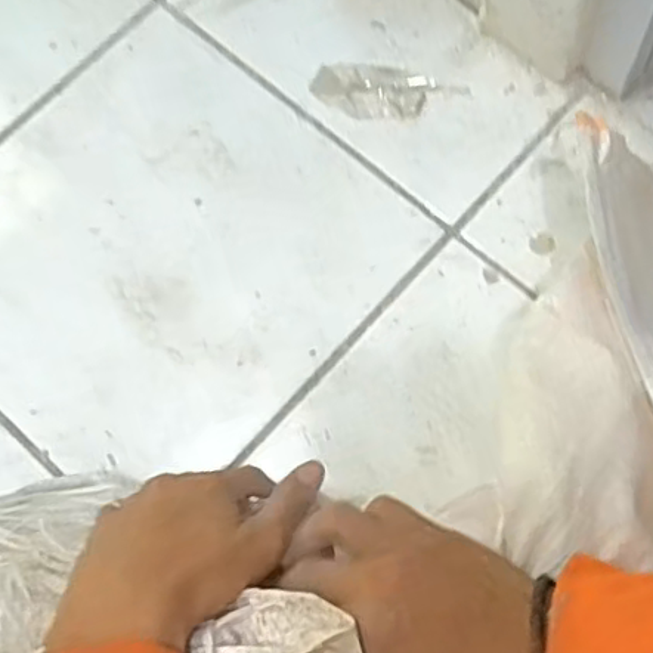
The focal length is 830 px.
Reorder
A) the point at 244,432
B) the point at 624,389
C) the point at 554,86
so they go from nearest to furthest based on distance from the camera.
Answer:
the point at 624,389 → the point at 244,432 → the point at 554,86

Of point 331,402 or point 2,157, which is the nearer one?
point 331,402

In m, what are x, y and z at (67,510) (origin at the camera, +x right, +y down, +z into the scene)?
(-0.151, 0.108, 0.506)

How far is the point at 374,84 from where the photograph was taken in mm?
630

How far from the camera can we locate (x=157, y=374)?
0.583 m

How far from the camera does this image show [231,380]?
572 millimetres

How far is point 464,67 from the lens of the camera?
63.2 centimetres

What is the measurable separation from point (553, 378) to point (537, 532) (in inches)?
3.11

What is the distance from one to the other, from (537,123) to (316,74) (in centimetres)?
17.0

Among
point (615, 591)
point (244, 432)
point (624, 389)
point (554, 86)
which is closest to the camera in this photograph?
point (615, 591)

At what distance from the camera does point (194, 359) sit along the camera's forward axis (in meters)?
0.582

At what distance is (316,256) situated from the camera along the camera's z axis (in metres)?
0.595

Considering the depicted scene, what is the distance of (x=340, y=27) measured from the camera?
648 millimetres

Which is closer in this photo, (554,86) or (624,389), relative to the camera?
(624,389)

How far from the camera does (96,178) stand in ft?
2.066

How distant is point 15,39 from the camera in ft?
2.214

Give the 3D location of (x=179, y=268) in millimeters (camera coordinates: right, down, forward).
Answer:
(-102, -41, 602)

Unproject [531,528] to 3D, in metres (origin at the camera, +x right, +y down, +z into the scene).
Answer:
(0.102, 0.100, 0.406)

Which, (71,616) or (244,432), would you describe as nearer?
(71,616)

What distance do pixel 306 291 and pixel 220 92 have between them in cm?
17.4

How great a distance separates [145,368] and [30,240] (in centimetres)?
13.2

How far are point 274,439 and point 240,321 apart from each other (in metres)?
0.088

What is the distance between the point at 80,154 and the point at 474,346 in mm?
324
